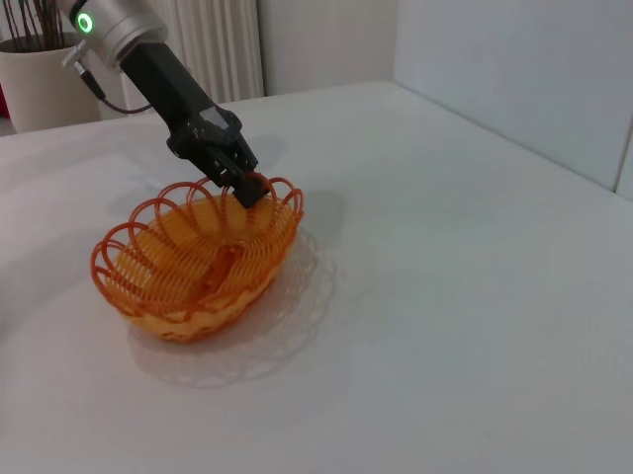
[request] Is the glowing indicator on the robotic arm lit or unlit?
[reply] It is lit.
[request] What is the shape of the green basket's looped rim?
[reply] Rounded, but the basket is orange.
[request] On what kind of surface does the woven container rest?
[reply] A smooth white surface.
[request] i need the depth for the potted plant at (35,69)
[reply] approx. 66.9 inches
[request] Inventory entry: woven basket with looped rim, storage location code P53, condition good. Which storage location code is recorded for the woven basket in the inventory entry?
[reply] The recorded storage location code is P53.
